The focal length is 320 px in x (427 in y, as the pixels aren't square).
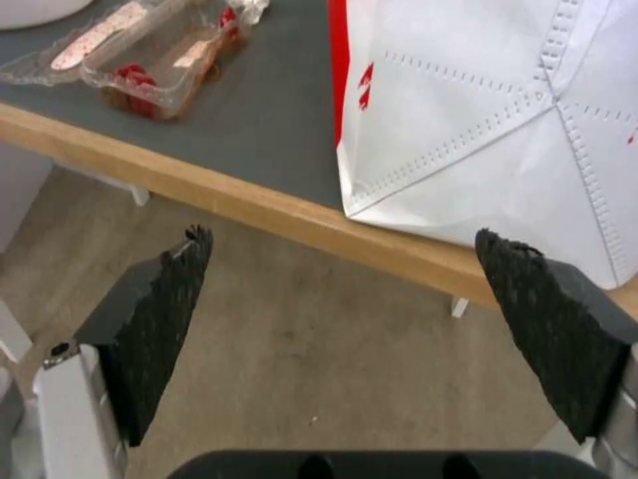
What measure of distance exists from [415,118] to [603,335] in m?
0.147

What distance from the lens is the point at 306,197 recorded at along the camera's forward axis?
27.9cm

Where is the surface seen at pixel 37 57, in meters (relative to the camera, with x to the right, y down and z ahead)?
(-0.307, -0.149, 0.351)

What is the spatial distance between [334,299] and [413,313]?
300 millimetres

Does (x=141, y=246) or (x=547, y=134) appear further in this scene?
(x=141, y=246)

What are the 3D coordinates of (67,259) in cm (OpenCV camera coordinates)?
(-99.3, 5.6, 126.7)

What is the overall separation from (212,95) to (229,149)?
0.073 m

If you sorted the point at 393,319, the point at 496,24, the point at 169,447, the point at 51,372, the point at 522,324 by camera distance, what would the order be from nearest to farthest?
the point at 51,372
the point at 522,324
the point at 496,24
the point at 169,447
the point at 393,319

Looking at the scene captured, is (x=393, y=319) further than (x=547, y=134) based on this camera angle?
Yes

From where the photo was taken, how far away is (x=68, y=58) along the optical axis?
1.150 feet

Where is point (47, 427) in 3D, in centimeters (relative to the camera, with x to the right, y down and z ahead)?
(-5.2, 2.7, 6.1)

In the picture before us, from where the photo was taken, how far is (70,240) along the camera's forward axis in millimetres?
1311

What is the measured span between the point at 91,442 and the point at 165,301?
0.121ft

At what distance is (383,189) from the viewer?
0.768 feet

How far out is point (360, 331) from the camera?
117.6 centimetres

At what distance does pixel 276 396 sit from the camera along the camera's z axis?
1.051 metres

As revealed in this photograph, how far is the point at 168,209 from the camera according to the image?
4.623ft

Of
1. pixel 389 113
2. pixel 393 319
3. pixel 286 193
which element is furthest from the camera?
pixel 393 319

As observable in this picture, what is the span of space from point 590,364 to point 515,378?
1275 mm

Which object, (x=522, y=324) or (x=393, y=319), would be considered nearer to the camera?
(x=522, y=324)

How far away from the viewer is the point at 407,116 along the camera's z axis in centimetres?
20.3

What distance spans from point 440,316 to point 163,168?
115.6 cm

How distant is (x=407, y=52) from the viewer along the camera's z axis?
0.187m
